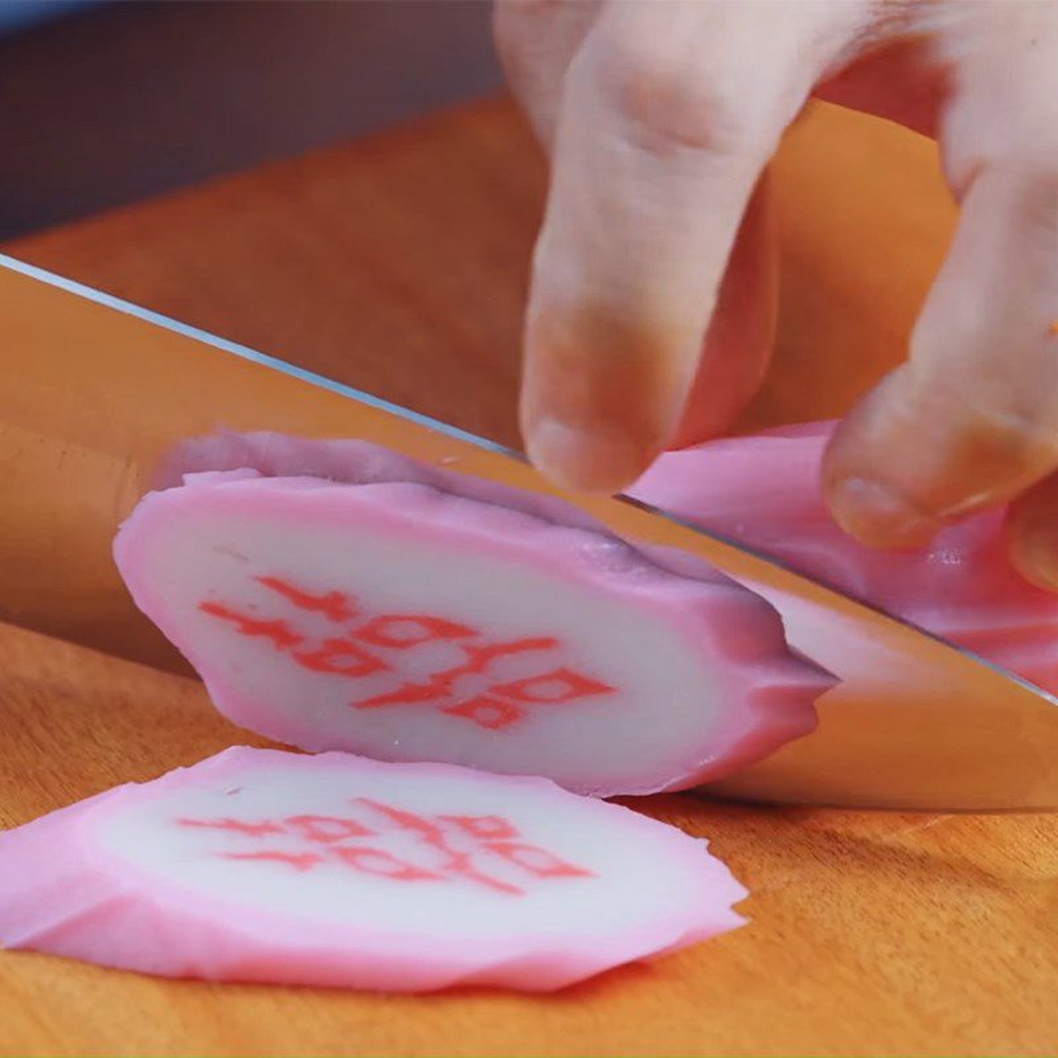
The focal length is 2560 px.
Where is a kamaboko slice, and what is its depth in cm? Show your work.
Location: (459, 635)
Opposite edges: (115, 550), (813, 714)
Size in pixels = sqrt((813 - 115)^2 + (714 - 550)^2) = 717 px
Real size: about 7.0 cm
Distance = focal length * real size / size in pixels = 2560 * 7.0 / 717 = 25.0 cm
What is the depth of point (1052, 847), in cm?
25.7
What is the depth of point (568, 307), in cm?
21.4
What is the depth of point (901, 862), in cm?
25.3
